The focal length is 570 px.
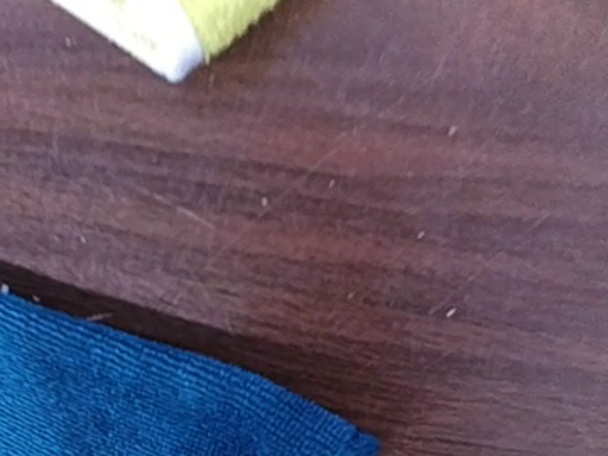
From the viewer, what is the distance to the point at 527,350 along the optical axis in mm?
108

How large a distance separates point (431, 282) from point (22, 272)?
0.283 feet

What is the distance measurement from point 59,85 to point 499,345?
0.107 m

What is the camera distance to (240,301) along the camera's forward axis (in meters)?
0.111

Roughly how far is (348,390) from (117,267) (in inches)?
2.09

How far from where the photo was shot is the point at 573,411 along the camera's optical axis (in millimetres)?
106

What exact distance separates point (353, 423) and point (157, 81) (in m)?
0.080

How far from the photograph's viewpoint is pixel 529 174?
10.9 centimetres

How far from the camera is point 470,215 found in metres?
0.110

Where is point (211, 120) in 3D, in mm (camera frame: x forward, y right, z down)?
(113, -18, -22)

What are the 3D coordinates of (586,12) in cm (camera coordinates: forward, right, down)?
(11.0, 6.3, -4.7)

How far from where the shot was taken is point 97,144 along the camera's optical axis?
11.5cm

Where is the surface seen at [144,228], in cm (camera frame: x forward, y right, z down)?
(11.3, -3.2, 0.0)

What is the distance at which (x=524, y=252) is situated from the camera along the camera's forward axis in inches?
4.27

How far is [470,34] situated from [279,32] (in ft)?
0.129

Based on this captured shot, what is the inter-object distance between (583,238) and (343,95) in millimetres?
57

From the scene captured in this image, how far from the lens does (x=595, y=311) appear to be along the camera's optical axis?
4.22 inches

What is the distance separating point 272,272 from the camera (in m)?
0.111
